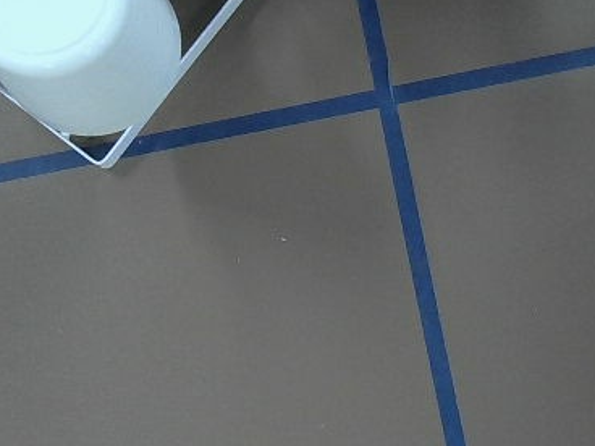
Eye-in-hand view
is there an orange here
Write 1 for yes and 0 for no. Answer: 0
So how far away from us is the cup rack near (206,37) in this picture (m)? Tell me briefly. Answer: Depth: 0.403 m.
